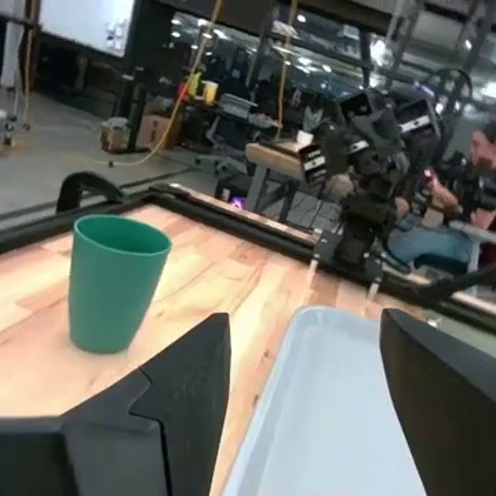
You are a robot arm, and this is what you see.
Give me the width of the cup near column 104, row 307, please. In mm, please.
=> About 69mm across.
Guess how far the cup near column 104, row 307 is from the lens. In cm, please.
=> Approximately 35.8cm.
